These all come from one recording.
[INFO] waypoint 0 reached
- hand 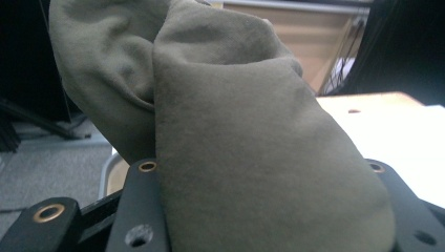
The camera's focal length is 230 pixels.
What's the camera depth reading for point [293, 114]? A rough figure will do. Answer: 3 inches
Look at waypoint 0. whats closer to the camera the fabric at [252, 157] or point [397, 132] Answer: The fabric at [252, 157]
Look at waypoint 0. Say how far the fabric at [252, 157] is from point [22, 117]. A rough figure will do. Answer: 58 inches
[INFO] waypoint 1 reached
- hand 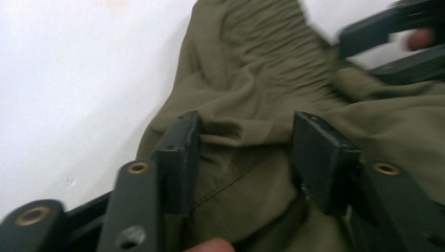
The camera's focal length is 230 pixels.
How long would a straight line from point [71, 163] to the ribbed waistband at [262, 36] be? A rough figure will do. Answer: 6 inches
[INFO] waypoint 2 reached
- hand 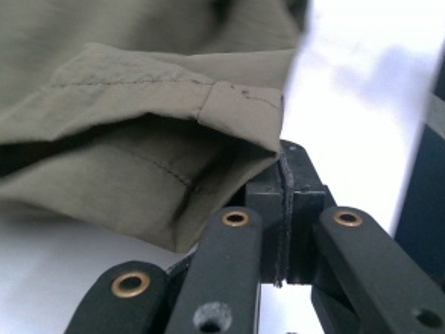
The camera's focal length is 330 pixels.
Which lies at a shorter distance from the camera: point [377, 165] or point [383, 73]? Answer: Point [377, 165]
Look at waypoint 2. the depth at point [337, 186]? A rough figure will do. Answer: 7 inches
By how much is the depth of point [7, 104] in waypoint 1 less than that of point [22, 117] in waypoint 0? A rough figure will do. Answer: 38 inches
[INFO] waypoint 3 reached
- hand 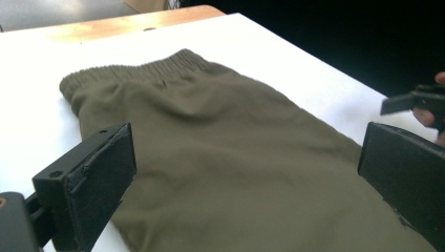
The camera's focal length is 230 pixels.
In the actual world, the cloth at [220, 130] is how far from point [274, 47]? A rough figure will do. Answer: 12 inches
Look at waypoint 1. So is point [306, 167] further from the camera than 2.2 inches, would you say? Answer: Yes
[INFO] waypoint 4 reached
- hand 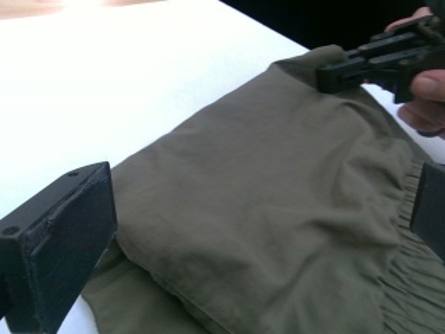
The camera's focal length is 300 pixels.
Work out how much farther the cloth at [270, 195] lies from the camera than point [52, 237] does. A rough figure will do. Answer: 6 inches
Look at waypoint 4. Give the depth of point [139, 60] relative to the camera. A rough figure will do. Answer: 13 inches
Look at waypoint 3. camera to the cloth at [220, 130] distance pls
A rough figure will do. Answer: 10 inches
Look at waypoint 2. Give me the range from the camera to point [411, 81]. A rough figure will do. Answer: 9 inches
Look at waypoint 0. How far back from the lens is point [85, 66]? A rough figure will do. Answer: 4 inches
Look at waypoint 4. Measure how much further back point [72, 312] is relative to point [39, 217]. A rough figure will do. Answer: 3 inches
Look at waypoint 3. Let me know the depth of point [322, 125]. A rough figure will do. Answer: 12 inches
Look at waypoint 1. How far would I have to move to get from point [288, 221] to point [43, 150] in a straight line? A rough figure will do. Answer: 6 inches
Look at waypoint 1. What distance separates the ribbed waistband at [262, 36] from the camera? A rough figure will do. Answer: 7 inches
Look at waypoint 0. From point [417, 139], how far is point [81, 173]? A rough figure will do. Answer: 51 inches
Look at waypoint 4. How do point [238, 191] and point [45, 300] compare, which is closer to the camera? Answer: Point [45, 300]
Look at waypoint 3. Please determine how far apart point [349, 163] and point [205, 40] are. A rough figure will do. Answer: 13 inches
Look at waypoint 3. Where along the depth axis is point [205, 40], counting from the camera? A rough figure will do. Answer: 17 inches
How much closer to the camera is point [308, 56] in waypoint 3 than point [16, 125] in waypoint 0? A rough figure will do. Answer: 30 inches
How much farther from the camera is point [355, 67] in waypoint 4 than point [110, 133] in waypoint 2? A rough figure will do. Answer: 6 inches
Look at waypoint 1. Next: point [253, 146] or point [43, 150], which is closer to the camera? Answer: Point [253, 146]
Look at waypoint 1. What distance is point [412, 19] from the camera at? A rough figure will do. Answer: 7 inches
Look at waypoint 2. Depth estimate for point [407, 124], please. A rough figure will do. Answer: 8 inches
